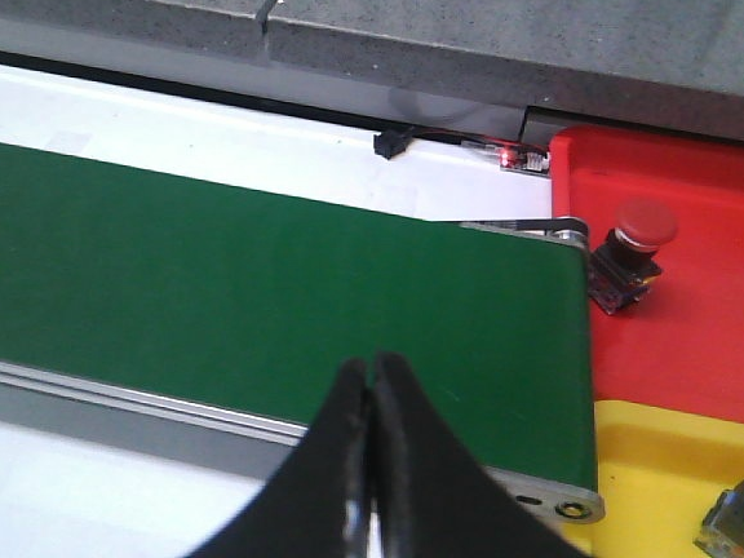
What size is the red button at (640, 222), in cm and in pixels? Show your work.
Actual span: about 3.6 cm
Edge pixels: (616, 222), (677, 222)
Span in the image = 677 - 616 = 61 px
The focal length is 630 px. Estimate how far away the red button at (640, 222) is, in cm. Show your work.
Distance = focal length * actual span / span in the image = 630 * 3.6 / 61 = 37.2 cm
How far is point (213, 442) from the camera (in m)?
0.33
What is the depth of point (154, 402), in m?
0.30
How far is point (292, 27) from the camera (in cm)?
50.2
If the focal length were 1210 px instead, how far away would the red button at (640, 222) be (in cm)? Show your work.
Distance = focal length * actual span / span in the image = 1210 * 3.6 / 61 = 71.4 cm
